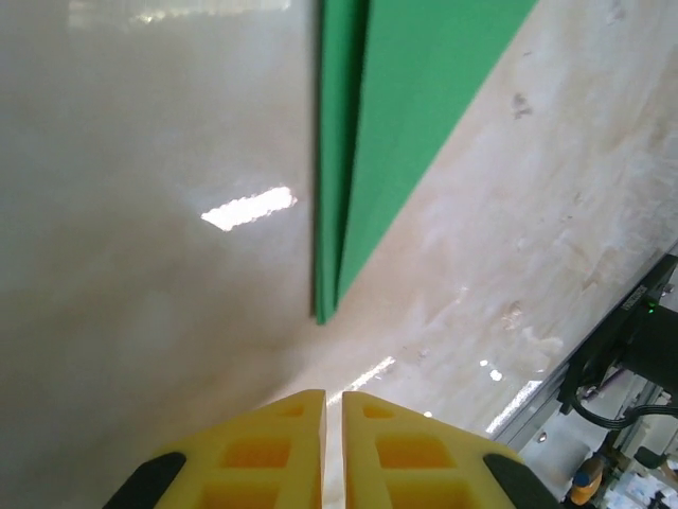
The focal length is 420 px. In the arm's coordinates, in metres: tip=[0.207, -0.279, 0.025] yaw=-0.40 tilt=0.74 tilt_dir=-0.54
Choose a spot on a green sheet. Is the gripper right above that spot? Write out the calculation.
Green sheet: at (427, 53)
Going straight down, the gripper lands at: (297, 374)
Offset right in the image ~ 0.034 m
Offset up in the image ~ 0.070 m
Image right, in the arm's axes = (cos(yaw), sin(yaw)) = (cos(-0.40), sin(-0.40)) = (0.921, -0.389)
Image up, in the arm's axes = (-sin(yaw), cos(yaw)) = (0.389, 0.921)
Move = offset right * image right + offset up * image up = 0.034 * (0.921, -0.389) + 0.070 * (0.389, 0.921) = (0.059, 0.051) m
Goal = tip + move = (0.207, -0.279) + (0.059, 0.051) = (0.266, -0.228) m
Length of the move = sqrt(0.059**2 + 0.051**2) = 0.078 m
Lined up (within 0.02 m)? 0.078 >= 0.02, so no
